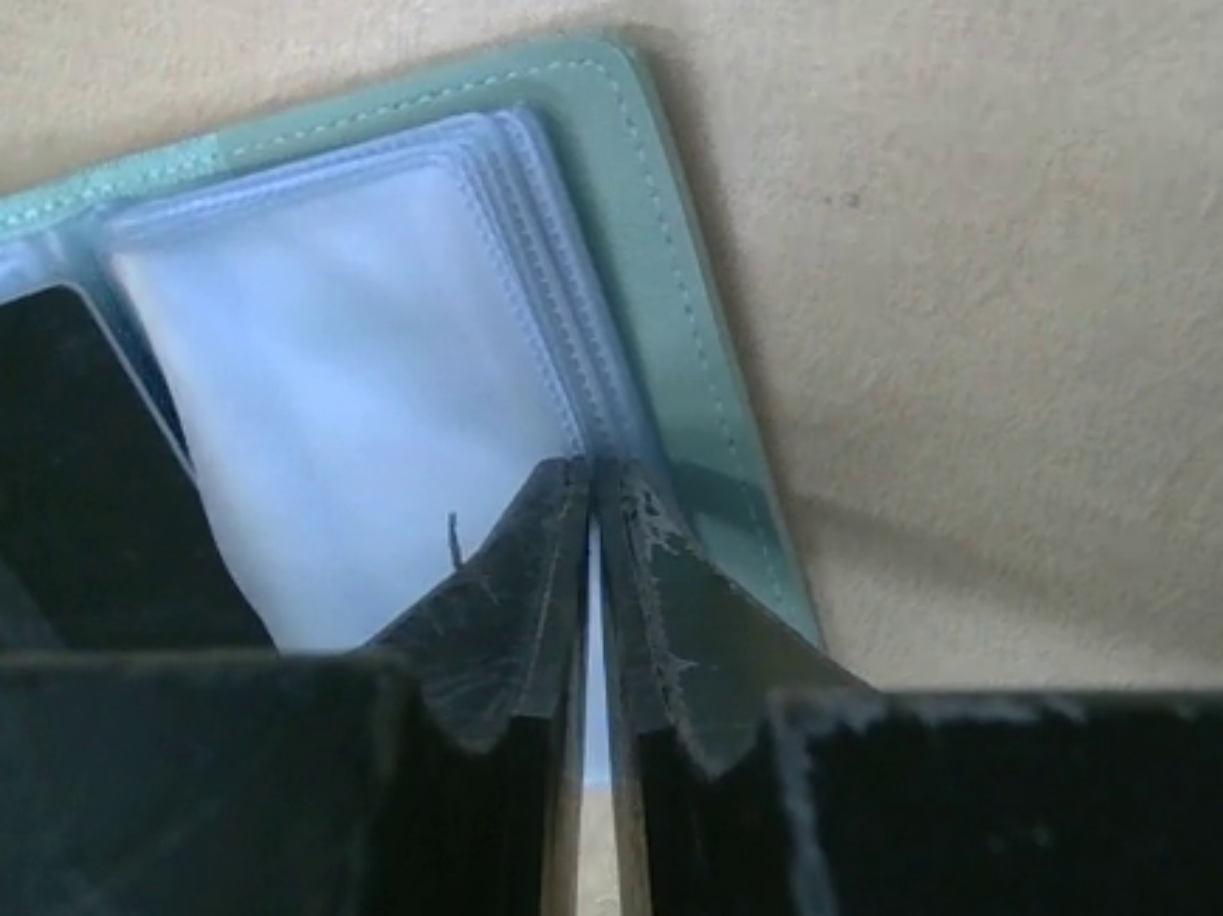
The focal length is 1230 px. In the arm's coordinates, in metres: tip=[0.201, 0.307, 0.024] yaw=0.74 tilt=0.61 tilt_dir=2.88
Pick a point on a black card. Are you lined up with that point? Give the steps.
Black card: pixel (4, 463)
Where the gripper would land, going straight down: (639, 448)
Error right in the picture ≈ -0.093 m
Error up in the picture ≈ -0.011 m
Picture right, in the arm's axes = (cos(yaw), sin(yaw)) = (cos(0.74), sin(0.74)) = (0.738, 0.674)
Picture up, in the arm's axes = (-sin(yaw), cos(yaw)) = (-0.674, 0.738)
Move = error right · picture right + error up · picture up = -0.093 · (0.738, 0.674) + (-0.011) · (-0.674, 0.738) = (-0.061, -0.071) m
New position = tip + move = (0.201, 0.307) + (-0.061, -0.071) = (0.140, 0.236) m
Distance to move = √((-0.061)² + (-0.071)²) = 0.094 m
Lined up (within 0.02 m)? 0.094 ≥ 0.02, so no
